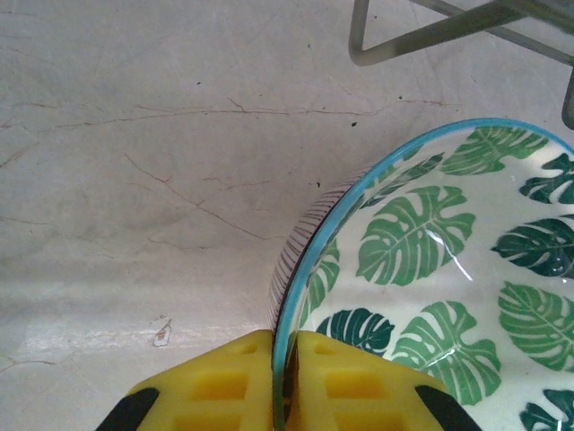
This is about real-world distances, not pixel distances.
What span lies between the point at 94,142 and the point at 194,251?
51mm

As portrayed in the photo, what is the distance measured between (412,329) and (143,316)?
0.106 meters

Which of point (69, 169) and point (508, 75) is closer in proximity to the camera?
point (69, 169)

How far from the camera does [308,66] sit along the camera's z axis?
0.454 ft

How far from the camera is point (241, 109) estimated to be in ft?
0.432

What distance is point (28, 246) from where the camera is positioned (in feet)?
0.374

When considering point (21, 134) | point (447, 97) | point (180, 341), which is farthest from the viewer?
point (447, 97)

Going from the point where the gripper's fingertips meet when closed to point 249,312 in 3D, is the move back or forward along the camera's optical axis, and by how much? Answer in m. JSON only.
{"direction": "forward", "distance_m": 0.055}

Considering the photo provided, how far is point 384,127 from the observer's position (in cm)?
15.6

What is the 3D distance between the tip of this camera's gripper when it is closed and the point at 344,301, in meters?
0.045

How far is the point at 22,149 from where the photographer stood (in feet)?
0.358

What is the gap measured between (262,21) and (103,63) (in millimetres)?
57

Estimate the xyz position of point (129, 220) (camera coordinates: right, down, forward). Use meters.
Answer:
(-0.054, 0.001, 0.124)

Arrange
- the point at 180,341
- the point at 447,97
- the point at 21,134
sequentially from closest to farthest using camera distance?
the point at 21,134 → the point at 180,341 → the point at 447,97

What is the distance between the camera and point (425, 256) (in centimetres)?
14.1

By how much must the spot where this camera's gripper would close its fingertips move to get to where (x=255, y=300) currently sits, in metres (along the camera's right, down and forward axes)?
(-0.012, 0.000, 0.055)

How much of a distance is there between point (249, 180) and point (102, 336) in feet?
0.259

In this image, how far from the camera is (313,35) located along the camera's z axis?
0.137 m

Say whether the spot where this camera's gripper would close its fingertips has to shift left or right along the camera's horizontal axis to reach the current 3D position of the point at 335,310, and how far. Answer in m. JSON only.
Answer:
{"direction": "right", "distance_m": 0.019}

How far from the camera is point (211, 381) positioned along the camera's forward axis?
7.0 cm

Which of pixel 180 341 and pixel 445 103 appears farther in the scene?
pixel 445 103

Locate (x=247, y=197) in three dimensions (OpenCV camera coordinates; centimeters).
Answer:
(-1.3, -0.7, 13.9)

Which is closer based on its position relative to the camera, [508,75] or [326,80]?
[326,80]

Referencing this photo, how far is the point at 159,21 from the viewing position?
0.382ft

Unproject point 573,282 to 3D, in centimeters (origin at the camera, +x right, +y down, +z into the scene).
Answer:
(11.8, 2.7, 14.1)

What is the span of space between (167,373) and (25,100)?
95 millimetres

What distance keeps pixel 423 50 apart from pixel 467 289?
0.107 meters
